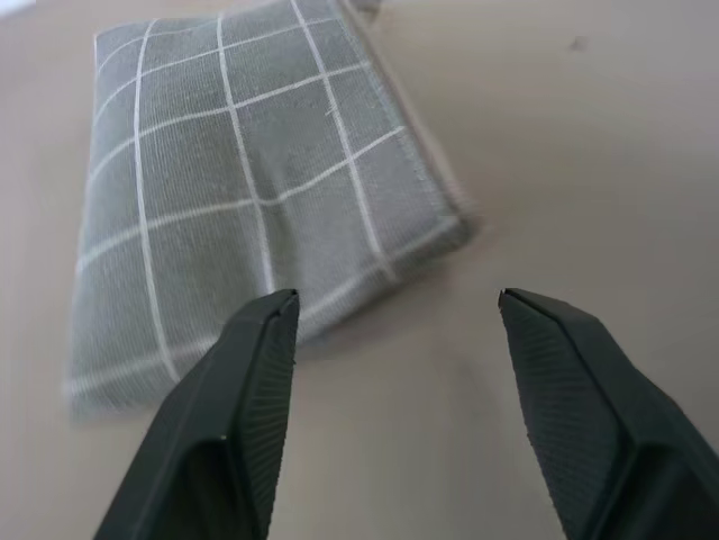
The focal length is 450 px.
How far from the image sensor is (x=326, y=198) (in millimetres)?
144

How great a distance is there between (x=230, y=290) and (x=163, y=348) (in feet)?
0.081

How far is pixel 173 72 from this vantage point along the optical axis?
17.3 centimetres

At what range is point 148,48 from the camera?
0.611 ft

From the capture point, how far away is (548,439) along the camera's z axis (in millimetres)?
78

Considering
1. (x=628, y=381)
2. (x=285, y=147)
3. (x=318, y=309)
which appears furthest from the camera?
(x=285, y=147)

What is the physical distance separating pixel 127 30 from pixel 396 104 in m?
0.140

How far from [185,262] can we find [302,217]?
39 millimetres

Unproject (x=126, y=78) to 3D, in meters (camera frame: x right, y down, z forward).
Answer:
(-0.096, -0.079, 0.178)

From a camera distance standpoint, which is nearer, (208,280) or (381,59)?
(208,280)

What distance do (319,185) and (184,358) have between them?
0.068m

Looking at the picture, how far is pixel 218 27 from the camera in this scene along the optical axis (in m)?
0.187

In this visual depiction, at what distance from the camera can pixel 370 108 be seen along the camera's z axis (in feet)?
0.500

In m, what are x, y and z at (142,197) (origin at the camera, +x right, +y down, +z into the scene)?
(-0.073, -0.025, 0.146)

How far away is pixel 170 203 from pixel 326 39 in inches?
3.44

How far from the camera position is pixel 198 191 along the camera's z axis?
14.6cm

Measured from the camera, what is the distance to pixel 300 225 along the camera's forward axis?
0.471ft

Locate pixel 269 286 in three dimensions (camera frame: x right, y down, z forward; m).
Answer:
(-0.028, 0.005, 0.133)

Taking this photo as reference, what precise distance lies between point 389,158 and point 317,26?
76mm

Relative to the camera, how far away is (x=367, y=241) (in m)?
0.128

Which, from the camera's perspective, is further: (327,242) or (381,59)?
(381,59)

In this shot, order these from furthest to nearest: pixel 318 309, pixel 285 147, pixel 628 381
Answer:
pixel 285 147 → pixel 318 309 → pixel 628 381

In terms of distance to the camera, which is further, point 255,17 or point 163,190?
point 255,17
